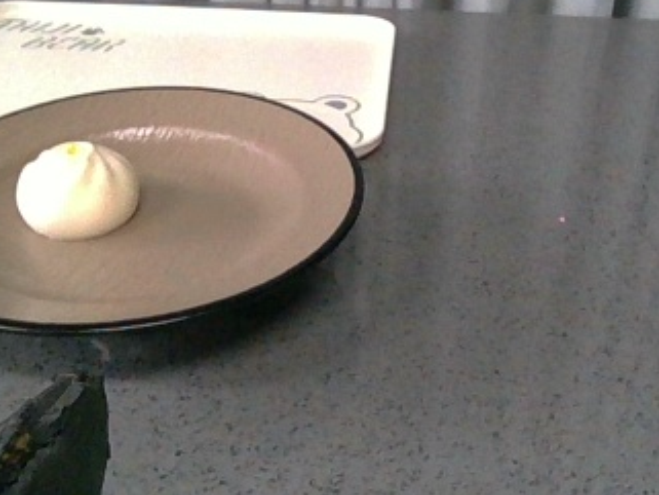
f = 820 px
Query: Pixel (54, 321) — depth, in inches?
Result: The camera is 12.1 in from pixel (54, 321).
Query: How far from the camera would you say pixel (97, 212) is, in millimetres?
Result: Maybe 388 mm.
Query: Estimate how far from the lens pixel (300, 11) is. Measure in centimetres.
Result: The depth is 77.3 cm.
